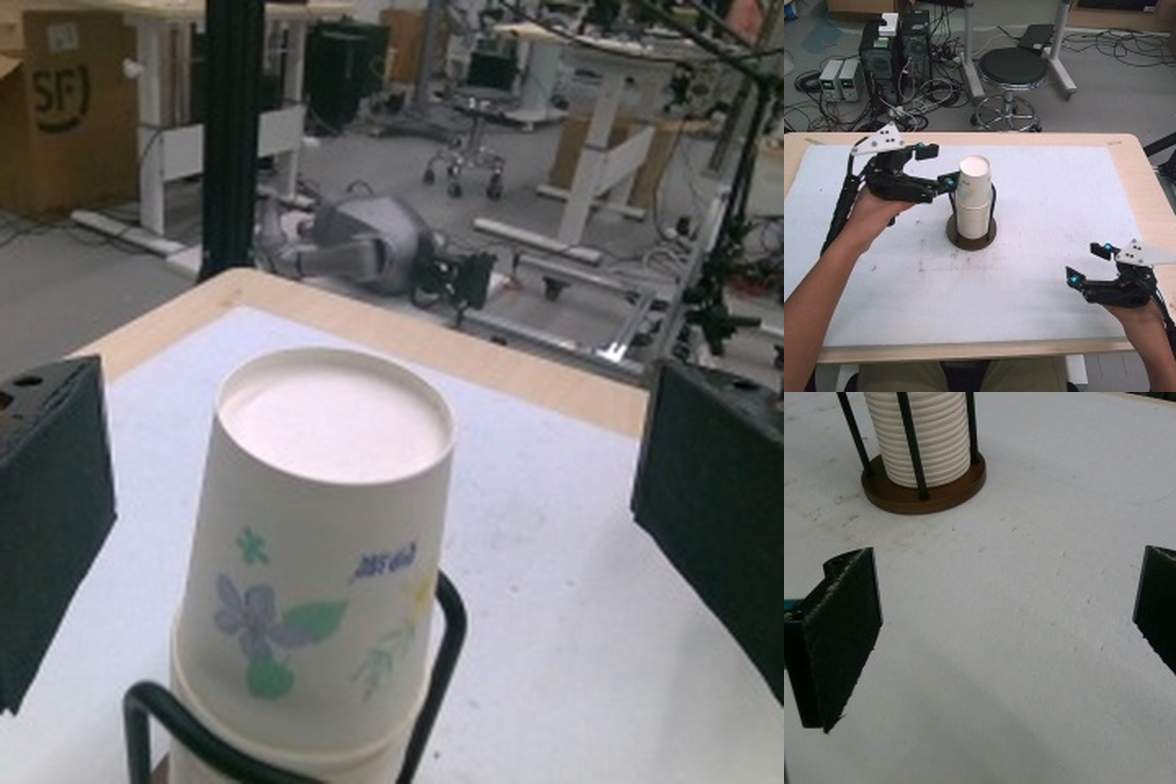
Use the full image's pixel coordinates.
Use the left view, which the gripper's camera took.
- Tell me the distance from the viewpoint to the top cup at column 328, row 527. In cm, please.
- approximately 13.8 cm
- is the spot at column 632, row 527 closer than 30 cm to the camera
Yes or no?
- no
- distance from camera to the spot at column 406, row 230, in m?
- approximately 2.047 m
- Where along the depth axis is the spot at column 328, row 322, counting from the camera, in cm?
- approximately 64.4 cm
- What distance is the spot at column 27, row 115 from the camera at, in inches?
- approximately 83.4 in
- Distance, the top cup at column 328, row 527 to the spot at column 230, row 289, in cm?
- approximately 57.0 cm
